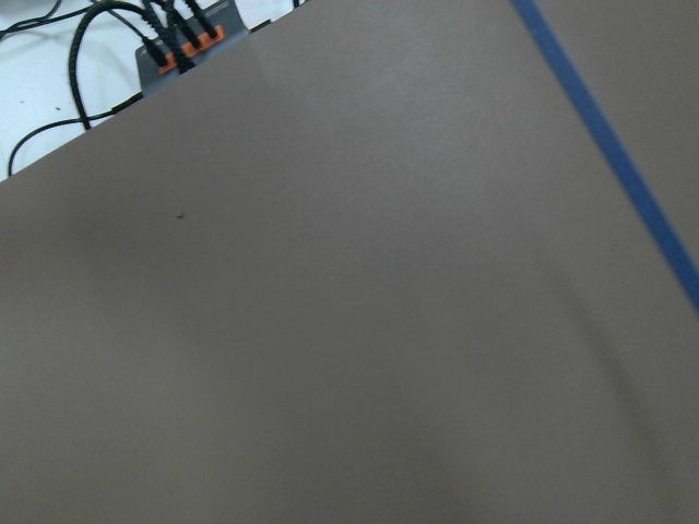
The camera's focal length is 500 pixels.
Please tell me the depth of the spot at pixel (570, 318) as seen from the camera.
(A) 9.3 inches
(B) 67.5 inches
(C) 18.0 inches
(D) 34.9 inches
A

Need depth of the spot at pixel (113, 503) from the camera.
(A) 17.0 inches
(B) 10.5 inches
B

Please determine how far apart the spot at pixel (570, 318) and the spot at pixel (301, 199) are.
(A) 10.6 inches
(B) 5.8 inches
(C) 19.4 inches
B

Say the depth of the spot at pixel (354, 259).
(A) 5.1 inches
(B) 10.3 inches
(C) 2.6 inches
(D) 20.6 inches
B

What is the distance between the camera and the spot at pixel (301, 199)?
(A) 16.1 inches
(B) 10.7 inches
B

Find the real distance, not the image one, between the spot at pixel (122, 429) and the spot at pixel (113, 503).
(A) 4.7 inches
(B) 2.7 inches
(C) 1.5 inches
(D) 0.9 inches
C

How much distance separates the camera from the spot at pixel (542, 318)?
(A) 6.1 inches
(B) 2.5 inches
(C) 3.9 inches
(D) 9.4 inches
D

The spot at pixel (129, 457) is how far from the camera?
(A) 21.7 inches
(B) 10.6 inches
(C) 44.4 inches
(D) 90.8 inches
B

